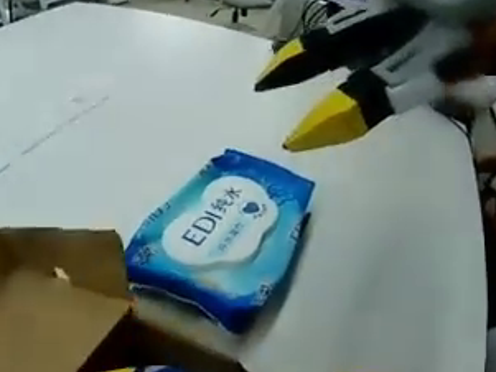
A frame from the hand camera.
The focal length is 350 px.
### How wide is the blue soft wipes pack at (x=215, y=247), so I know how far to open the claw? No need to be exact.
~12 cm.

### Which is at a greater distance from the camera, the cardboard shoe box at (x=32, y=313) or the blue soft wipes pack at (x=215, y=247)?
The blue soft wipes pack.

